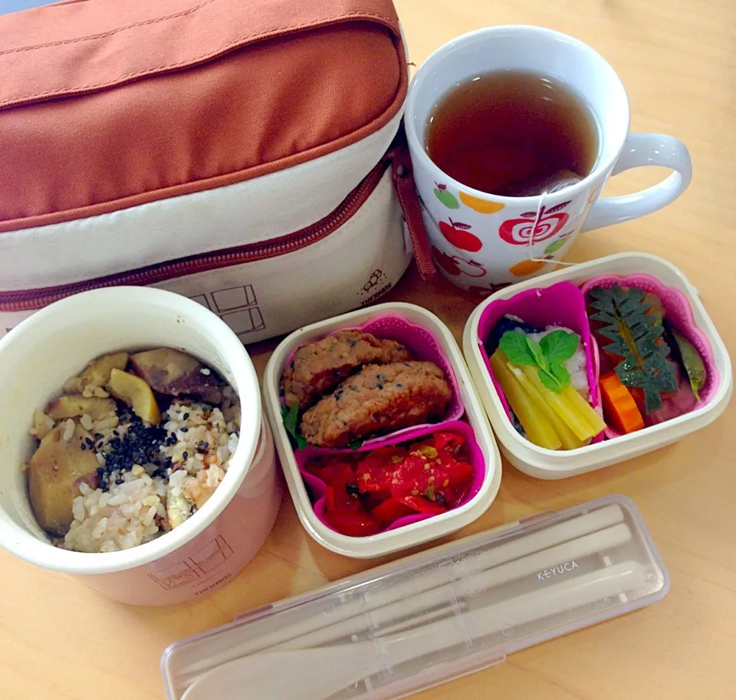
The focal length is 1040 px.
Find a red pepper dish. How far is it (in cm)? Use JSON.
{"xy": [394, 482], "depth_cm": 40.7}
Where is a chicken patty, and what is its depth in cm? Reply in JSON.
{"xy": [378, 403], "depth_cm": 39.7}
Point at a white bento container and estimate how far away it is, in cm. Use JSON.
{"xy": [470, 415], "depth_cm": 41.3}
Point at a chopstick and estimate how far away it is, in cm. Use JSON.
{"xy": [395, 593], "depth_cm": 40.6}
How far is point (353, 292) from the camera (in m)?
0.44
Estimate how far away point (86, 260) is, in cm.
37.4
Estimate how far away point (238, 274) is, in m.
0.40
